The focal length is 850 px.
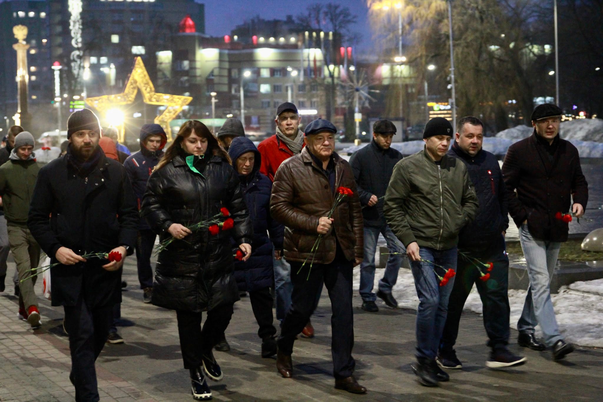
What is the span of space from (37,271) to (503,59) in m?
36.0

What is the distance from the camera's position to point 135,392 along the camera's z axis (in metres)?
5.97

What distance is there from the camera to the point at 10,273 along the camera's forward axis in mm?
12625

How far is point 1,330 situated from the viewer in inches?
330

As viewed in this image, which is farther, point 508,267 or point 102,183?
point 508,267

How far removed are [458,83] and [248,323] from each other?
35620mm

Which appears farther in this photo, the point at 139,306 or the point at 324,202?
the point at 139,306

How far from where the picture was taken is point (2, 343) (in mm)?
7754

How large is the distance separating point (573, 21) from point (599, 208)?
4144 centimetres

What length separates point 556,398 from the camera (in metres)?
5.64

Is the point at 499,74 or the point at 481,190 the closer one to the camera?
the point at 481,190

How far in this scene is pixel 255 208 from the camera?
727 centimetres

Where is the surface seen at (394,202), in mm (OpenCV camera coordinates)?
(680, 11, 6266)

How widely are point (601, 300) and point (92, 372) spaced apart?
5.23 m

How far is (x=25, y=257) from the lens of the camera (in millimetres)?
8953

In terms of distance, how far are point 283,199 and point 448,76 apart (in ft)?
125

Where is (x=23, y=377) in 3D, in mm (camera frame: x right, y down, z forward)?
(-2093, 1331, 6430)

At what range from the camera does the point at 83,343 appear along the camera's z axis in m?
5.28

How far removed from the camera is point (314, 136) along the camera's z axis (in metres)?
6.12

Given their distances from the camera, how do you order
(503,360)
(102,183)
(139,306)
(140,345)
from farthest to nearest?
(139,306) → (140,345) → (503,360) → (102,183)

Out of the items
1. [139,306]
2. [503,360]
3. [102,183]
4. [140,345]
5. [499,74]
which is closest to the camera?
[102,183]

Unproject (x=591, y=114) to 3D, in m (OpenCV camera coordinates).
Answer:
(22.52, -6.71, 66.38)

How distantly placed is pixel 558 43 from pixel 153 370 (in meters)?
56.1
